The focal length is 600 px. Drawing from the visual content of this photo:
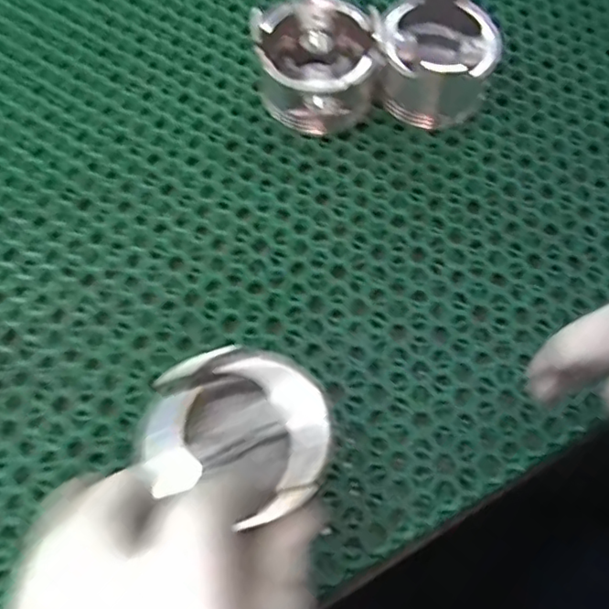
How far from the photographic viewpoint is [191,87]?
0.344 m

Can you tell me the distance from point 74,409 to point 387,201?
0.600ft

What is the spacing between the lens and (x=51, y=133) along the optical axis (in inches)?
13.21

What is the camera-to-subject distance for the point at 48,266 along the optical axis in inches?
12.26

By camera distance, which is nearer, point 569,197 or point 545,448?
point 545,448

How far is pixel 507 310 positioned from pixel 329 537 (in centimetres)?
13.6

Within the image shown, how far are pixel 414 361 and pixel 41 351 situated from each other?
177mm

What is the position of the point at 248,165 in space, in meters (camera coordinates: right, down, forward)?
(-0.030, -0.077, 0.327)

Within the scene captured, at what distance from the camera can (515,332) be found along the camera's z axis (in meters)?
0.295

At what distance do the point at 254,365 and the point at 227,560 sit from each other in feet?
0.241

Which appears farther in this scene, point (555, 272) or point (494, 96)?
point (494, 96)

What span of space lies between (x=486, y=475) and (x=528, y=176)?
161mm

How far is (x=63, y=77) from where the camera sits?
0.348 meters

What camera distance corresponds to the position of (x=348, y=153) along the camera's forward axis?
32.7 cm

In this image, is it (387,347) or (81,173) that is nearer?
(387,347)

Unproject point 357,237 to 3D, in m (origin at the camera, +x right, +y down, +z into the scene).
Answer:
(0.029, -0.036, 0.313)

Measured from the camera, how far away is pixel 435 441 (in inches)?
11.05

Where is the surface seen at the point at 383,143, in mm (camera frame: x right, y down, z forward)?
(45, -92, 329)

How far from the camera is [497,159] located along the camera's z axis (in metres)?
0.325

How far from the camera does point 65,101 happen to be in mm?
343

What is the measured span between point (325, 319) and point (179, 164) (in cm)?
11.8
